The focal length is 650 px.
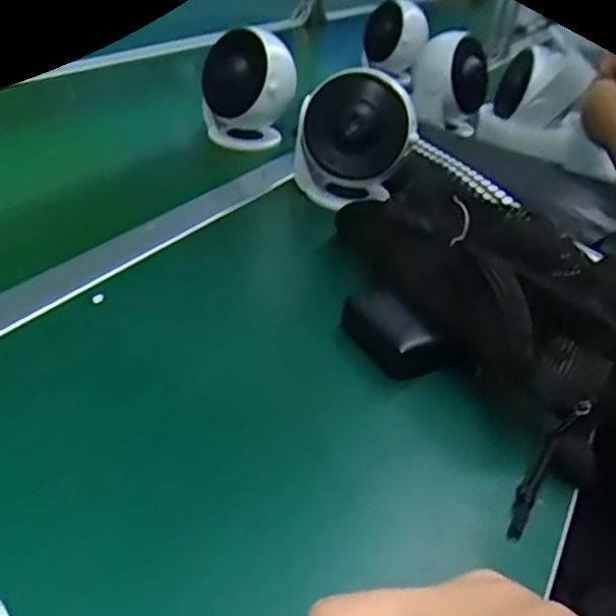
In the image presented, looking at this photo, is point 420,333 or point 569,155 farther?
point 569,155

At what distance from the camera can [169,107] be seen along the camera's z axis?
0.763 meters

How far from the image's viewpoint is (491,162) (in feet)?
2.665

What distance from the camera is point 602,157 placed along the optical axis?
713 millimetres

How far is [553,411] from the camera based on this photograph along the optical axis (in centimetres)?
37.1

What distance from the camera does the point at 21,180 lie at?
0.743 metres

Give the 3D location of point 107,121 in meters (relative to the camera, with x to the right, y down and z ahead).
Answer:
(-0.233, -0.216, 0.753)

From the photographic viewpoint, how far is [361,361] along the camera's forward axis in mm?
435

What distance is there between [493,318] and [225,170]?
0.496 m

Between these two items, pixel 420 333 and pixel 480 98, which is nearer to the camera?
pixel 420 333

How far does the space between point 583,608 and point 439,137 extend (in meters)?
0.592

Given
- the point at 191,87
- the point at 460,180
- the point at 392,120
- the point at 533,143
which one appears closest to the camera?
the point at 392,120

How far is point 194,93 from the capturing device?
30.01 inches

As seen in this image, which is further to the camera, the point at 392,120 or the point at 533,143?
the point at 533,143

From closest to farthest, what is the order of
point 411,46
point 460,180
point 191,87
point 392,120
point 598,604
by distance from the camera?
point 598,604 < point 392,120 < point 460,180 < point 191,87 < point 411,46

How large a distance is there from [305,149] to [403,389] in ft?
0.972

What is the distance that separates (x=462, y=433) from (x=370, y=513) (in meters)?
0.087

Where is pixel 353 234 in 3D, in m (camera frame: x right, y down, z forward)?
(0.037, -0.060, 0.533)

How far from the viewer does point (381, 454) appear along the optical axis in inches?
16.78

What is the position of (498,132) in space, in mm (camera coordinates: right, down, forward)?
(286, -263, 976)

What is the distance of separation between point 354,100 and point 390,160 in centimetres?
6.4

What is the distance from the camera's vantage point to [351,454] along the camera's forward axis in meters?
0.441

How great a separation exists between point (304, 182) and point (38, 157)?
323mm
